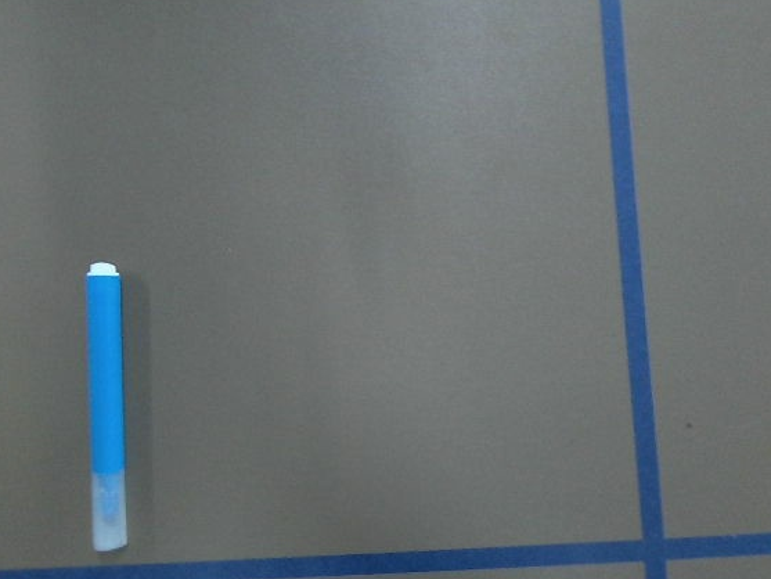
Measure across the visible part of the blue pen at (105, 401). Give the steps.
True span ≈ 13.6 cm
Endpoints: (103, 262), (109, 549)
Span in the image = √((109 − 103)² + (549 − 262)²) = 287 px
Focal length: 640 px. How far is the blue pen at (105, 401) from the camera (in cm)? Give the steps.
Depth = focal length × true span ÷ span in the image = 640 × 13.6 ÷ 287 = 30.3 cm
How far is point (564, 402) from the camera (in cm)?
30.6
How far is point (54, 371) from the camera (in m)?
0.314
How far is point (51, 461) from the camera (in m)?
0.312
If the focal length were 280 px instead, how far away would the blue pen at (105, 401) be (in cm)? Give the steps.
Depth = focal length × true span ÷ span in the image = 280 × 13.6 ÷ 287 = 13.3 cm
